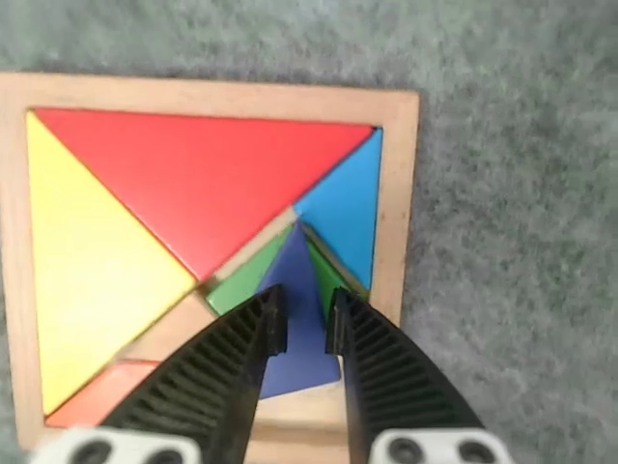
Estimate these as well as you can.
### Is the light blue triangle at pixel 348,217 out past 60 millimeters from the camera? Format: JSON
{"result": true}

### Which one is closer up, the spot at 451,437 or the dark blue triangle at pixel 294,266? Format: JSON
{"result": "spot at 451,437"}

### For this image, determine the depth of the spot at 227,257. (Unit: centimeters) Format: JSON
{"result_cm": 14}

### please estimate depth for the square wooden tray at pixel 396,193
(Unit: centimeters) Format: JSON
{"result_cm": 13}

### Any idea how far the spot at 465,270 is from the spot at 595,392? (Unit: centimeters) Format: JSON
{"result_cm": 6}

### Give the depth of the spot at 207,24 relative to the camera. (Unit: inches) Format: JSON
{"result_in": 5}

